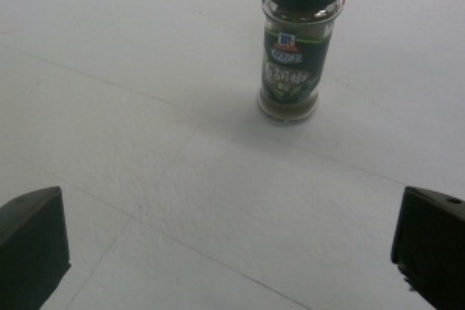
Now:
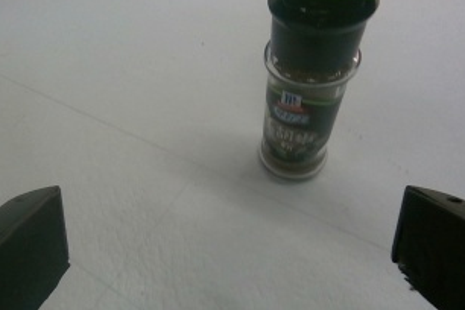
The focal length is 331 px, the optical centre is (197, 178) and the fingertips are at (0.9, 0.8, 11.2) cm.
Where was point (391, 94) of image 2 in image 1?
[374, 48]
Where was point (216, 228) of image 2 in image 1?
[223, 165]
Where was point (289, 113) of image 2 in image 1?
[284, 54]
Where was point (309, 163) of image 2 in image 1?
[303, 104]
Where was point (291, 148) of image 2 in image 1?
[286, 88]
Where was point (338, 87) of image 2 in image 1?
[326, 25]
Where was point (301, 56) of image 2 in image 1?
out of view
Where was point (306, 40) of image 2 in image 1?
out of view
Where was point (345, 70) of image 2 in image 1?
[334, 8]
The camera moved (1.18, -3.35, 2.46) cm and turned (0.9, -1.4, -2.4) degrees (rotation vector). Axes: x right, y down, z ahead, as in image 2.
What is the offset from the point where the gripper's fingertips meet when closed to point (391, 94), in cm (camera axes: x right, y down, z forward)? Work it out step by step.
Same point in image 1: (374, 48)
Lens distortion: small
Without the rotation = (374, 48) rotated by (-0.9, 1.4, 2.4) degrees = (389, 60)
Parallax in y = 60 - 94 = -34 px
Pixels from centre = 60 - 178 = -118 px
Depth = (focal length * move down - pixels from centre * move ahead) / parallax = (331 * (-3.35) - (-118) * 2.46) / (-34) = (-1108.85 - (-290.28)) / (-34) = -818.57 / (-34) = 24.1 cm
Right of the camera = (x - centre x) * depth / focal length = (391 - 197) * 24.1 / 331 = 14.1 cm
Down from the camera = (y - centre y) * depth / focal length = (94 - 178) * 24.1 / 331 = -6.1 cm
From the fingertips = (right, down, depth) - fingertips = (14.1, -6.1, 24.1) - (0.9, 0.8, 11.2) = (13.2, -6.9, 12.9) cm
If I closed now, would that point be between the fingertips? no
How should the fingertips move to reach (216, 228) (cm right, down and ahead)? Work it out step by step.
Same point in image 1: (223, 165)
Lens distortion: small
Without the rotation = (223, 165) rotated by (-0.9, 1.4, 2.4) degrees = (232, 171)
Parallax in y = 171 - 228 = -57 px
Pixels from centre = 171 - 178 = -7 px
Depth = (focal length * move down - pixels from centre * move ahead) / parallax = (331 * (-3.35) - (-7) * 2.46) / (-57) = (-1108.85 - (-17.22)) / (-57) = -1091.63 / (-57) = 19.2 cm
Right of the camera = (x - centre x) * depth / focal length = (216 - 197) * 19.2 / 331 = 1.1 cm
Down from the camera = (y - centre y) * depth / focal length = (228 - 178) * 19.2 / 331 = 2.9 cm
From the fingertips = (right, down, depth) - fingertips = (1.1, 2.9, 19.2) - (0.9, 0.8, 11.2) = (0.2, 2.1, 8.0) cm
If I closed now, would that point be between the fingertips? no
